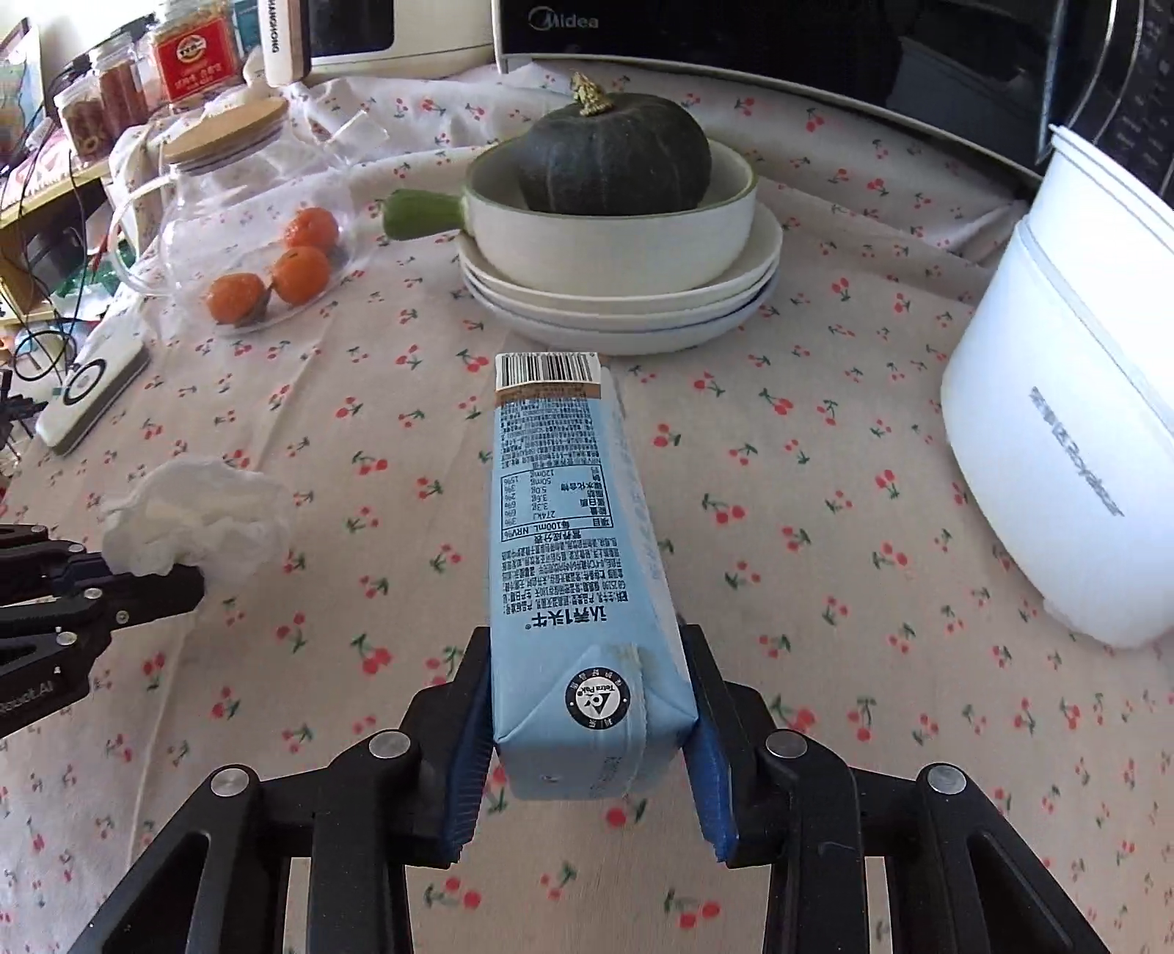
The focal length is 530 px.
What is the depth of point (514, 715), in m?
0.087
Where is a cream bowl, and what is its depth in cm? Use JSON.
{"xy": [610, 243], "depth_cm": 20.9}
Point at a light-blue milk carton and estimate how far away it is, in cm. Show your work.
Pixel: (580, 558)
Endpoints: (489, 580), (663, 571)
Size in the image = sqrt((663 - 489)^2 + (580 - 571)^2) = 174 px
Physical size: about 3.6 cm
Depth = focal length * physical size / size in the image = 530 * 3.6 / 174 = 11.0 cm
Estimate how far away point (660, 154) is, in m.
0.215
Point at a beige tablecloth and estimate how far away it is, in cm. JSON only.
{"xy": [844, 529], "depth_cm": 20.9}
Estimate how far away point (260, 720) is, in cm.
15.6
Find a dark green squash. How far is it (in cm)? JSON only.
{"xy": [615, 158], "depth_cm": 21.1}
